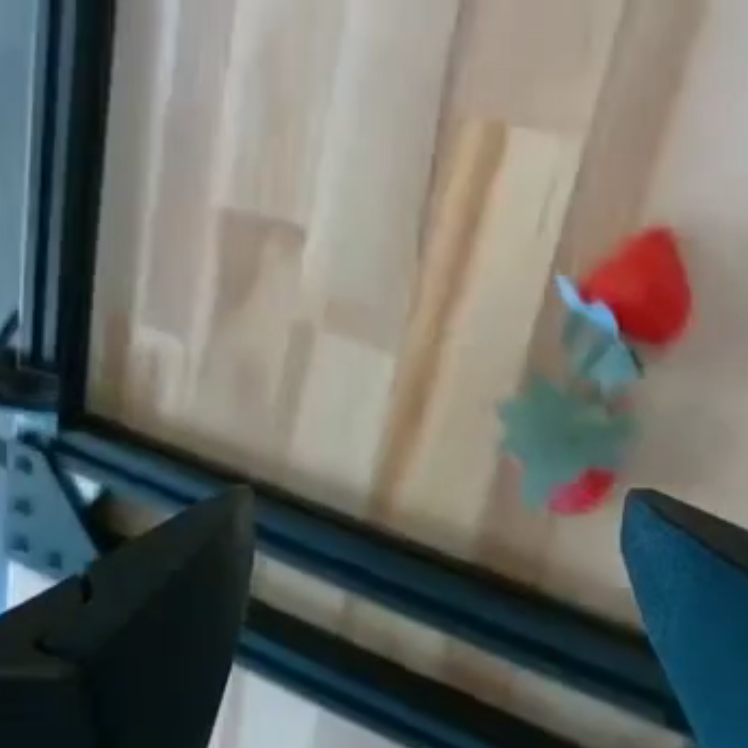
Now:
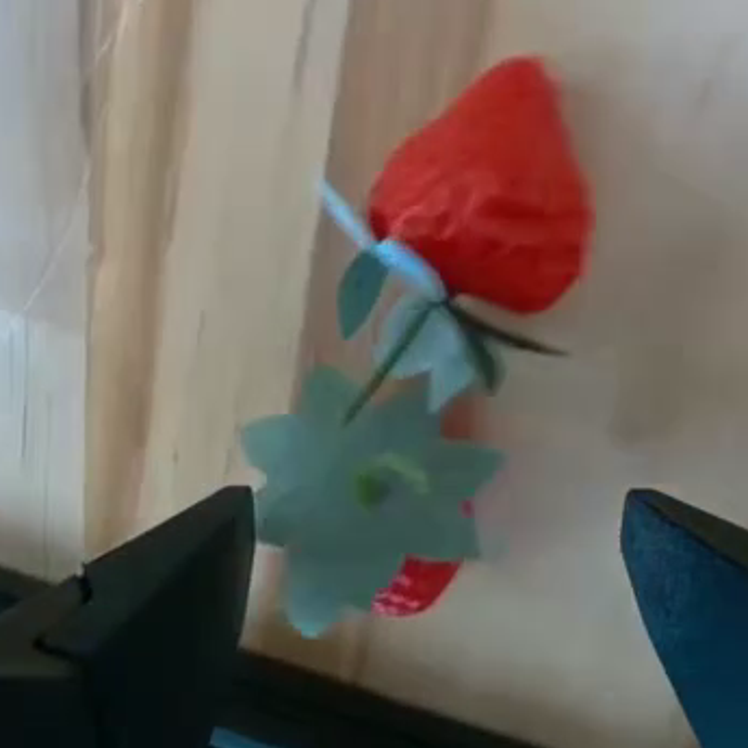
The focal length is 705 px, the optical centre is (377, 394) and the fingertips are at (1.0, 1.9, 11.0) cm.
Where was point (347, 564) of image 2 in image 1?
[548, 481]
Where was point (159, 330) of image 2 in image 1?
[441, 355]
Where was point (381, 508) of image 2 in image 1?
[575, 447]
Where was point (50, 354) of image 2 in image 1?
[372, 367]
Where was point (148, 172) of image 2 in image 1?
[450, 270]
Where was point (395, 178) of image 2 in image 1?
[588, 277]
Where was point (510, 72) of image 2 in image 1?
[652, 232]
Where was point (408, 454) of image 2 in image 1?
[586, 421]
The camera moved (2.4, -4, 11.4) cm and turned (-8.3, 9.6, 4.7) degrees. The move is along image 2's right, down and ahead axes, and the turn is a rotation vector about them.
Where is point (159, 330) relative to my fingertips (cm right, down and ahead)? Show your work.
Match in image 1: (441, 355)
Lens distortion: small
Without the rotation = (441, 355) rotated by (8.3, -9.6, -4.7) degrees = (315, 251)
Disparity in x = 315 − 159 = 156 px
Pixels from centre = 315 − 377 = -62 px
Depth = (focal length × move right − pixels from centre × move ahead) ÷ disparity = (705 × 2.4 − (-62) × 11.4) ÷ 156 = (1692 − (-706.8)) ÷ 156 = 2398.8 ÷ 156 = 15.4 cm
Right of the camera = (x − centre x) × depth ÷ focal length = (159 − 377) × 15.4 ÷ 705 = -4.8 cm
Down from the camera = (y − centre y) × depth ÷ focal length = (330 − 394) × 15.4 ÷ 705 = -1.4 cm
From the fingertips = (right, down, depth) − fingertips = (-4.8, -1.4, 15.4) − (1.0, 1.9, 11.0) = (-5.8, -3.3, 4.4) cm
Is that point where the fingertips would close? no
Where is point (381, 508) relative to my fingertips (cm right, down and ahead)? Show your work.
Match in image 1: (575, 447)
Lens distortion: small
Without the rotation = (575, 447) rotated by (8.3, -9.6, -4.7) degrees = (452, 333)
Disparity in y = 333 − 508 = -175 px
Pixels from centre = 333 − 394 = -61 px
Depth = (focal length × move down − pixels from centre × move ahead) ÷ disparity = (705 × (-4) − (-61) × 11.4) ÷ (-175) = (-2820 − (-695.4)) ÷ (-175) = -2124.6 ÷ (-175) = 12.1 cm
Right of the camera = (x − centre x) × depth ÷ focal length = (381 − 377) × 12.1 ÷ 705 = 0.1 cm
Down from the camera = (y − centre y) × depth ÷ focal length = (508 − 394) × 12.1 ÷ 705 = 2.0 cm
From the fingertips = (right, down, depth) − fingertips = (0.1, 2.0, 12.1) − (1.0, 1.9, 11.0) = (-0.9, 0.1, 1.1) cm
Is that point where the fingertips would close? maybe
